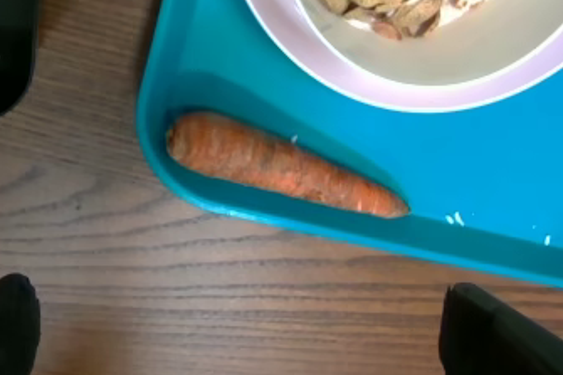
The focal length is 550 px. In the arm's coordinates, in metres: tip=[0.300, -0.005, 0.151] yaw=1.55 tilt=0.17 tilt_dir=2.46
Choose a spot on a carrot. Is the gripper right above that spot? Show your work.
Carrot: at (219, 148)
Going straight down, the gripper lands at: (202, 75)
Offset right in the picture: about 0.007 m
Offset up in the picture: about -0.025 m
Picture right, in the arm's axes = (cos(yaw), sin(yaw)) = (cos(1.55), sin(1.55)) = (0.021, 1.000)
Picture up, in the arm's axes = (-sin(yaw), cos(yaw)) = (-1.000, 0.021)
Move = offset right * picture right + offset up * picture up = 0.007 * (0.021, 1.000) + (-0.025) * (-1.000, 0.021) = (0.025, 0.006) m
Goal = tip + move = (0.300, -0.005) + (0.025, 0.006) = (0.325, 0.001) m
Length of the move = sqrt(0.025^2 + 0.006^2) = 0.026 m
Lined up (within 0.02 m)? 0.026 >= 0.02, so no
